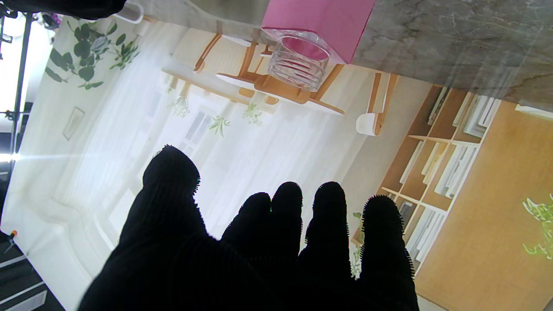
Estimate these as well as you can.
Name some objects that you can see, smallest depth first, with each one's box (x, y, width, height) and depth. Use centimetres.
- pink square bottle: [262, 0, 113, 92]; 16.2 cm
- white plastic object: [356, 113, 22, 23]; 48.4 cm

